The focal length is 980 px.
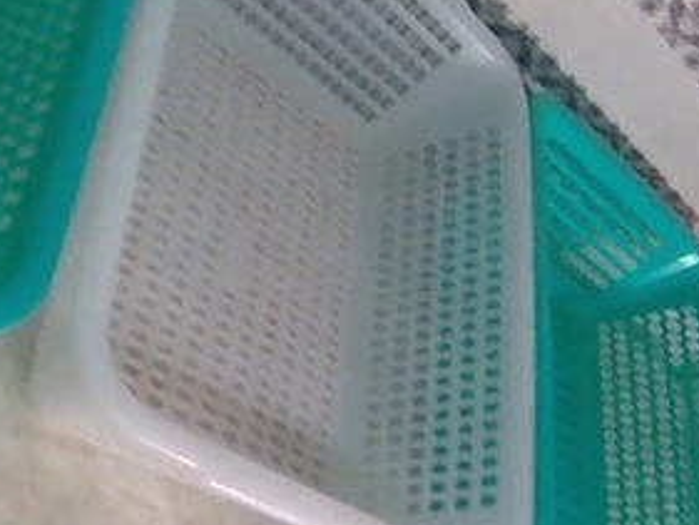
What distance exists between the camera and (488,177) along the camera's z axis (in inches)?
23.60

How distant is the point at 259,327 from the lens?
523mm

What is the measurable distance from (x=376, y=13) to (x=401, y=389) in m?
0.222

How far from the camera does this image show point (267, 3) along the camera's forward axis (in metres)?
0.583

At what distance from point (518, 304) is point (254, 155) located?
0.172 meters

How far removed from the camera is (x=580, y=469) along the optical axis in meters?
0.733

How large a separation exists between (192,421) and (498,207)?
22.8 centimetres

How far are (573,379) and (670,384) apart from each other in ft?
0.237

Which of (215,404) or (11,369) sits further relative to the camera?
(215,404)

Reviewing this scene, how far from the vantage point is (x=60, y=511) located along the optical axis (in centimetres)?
40.3

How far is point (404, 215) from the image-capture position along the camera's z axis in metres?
0.617

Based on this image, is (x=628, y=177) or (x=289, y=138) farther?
(x=628, y=177)

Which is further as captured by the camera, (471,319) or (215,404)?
(471,319)

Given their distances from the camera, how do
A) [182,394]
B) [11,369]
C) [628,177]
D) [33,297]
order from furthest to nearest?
[628,177], [182,394], [11,369], [33,297]

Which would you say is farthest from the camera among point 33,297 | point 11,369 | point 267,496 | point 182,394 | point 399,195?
point 399,195

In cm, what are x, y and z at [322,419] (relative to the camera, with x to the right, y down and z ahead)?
(-1.5, 8.7, 53.4)

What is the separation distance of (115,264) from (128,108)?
0.213ft

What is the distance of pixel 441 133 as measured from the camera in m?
0.634

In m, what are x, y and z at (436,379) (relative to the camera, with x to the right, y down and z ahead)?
(0.048, 0.065, 0.539)

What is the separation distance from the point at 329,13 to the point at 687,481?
1.359 feet

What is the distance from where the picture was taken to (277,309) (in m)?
0.538

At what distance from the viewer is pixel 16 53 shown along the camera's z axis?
395mm

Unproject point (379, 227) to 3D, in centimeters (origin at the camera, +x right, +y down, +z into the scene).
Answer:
(1.8, -2.0, 61.9)
